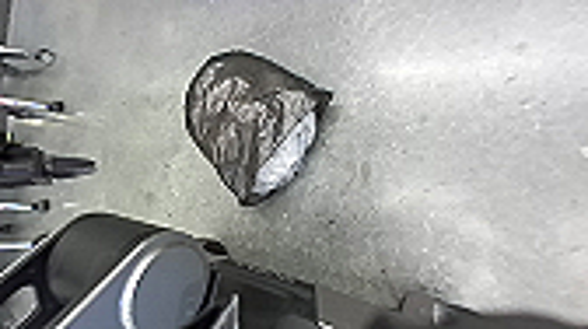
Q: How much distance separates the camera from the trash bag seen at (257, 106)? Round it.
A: 70 centimetres
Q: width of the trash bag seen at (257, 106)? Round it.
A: 31 centimetres
